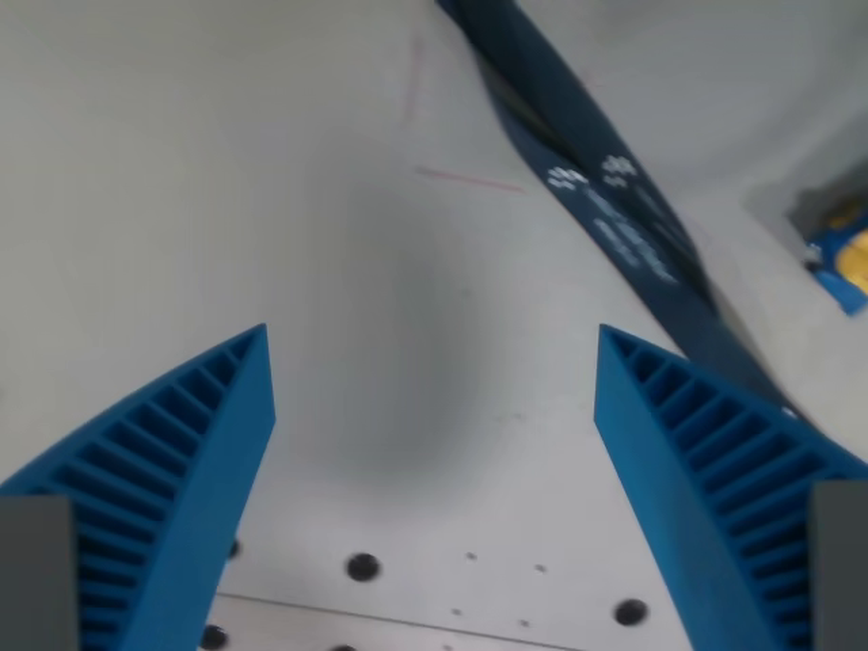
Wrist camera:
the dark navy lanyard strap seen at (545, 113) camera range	0.32 m.
